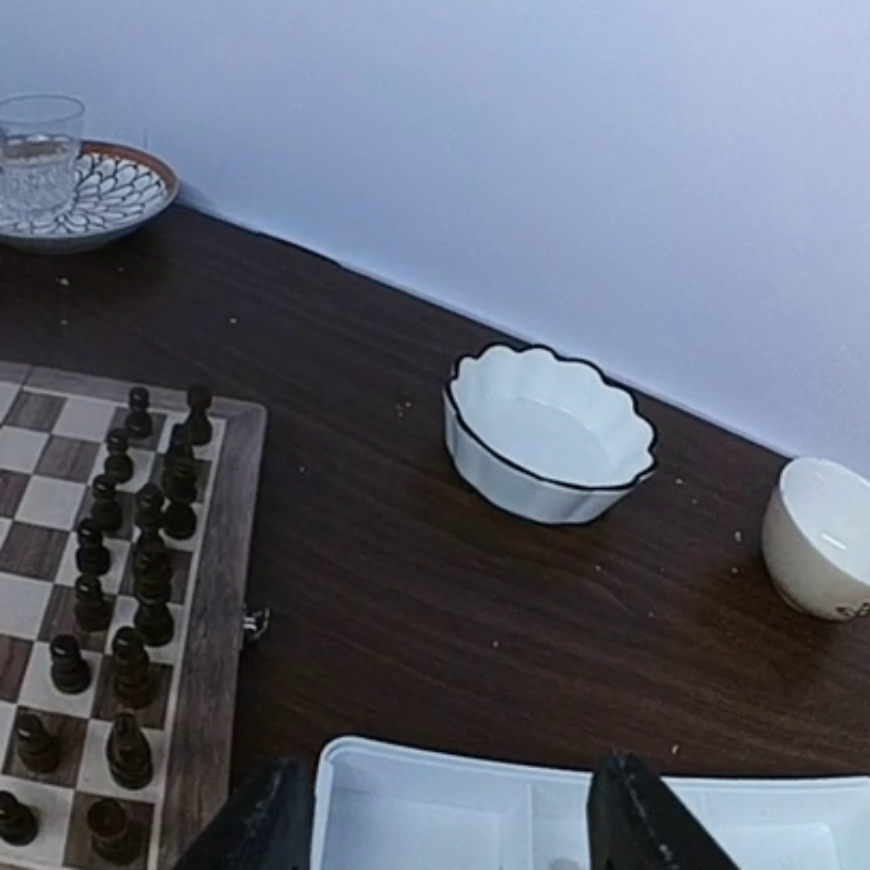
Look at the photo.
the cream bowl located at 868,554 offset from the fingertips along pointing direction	0.29 metres.
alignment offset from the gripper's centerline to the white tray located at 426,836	Left: 0.01 metres / down: 0.18 metres.
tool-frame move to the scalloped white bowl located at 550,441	Right: 0.07 metres / down: 0.13 metres / forward: 0.37 metres.
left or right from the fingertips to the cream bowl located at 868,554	Right.
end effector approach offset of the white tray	0.10 metres.
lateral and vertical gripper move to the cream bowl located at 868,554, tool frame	Right: 0.29 metres / down: 0.18 metres.
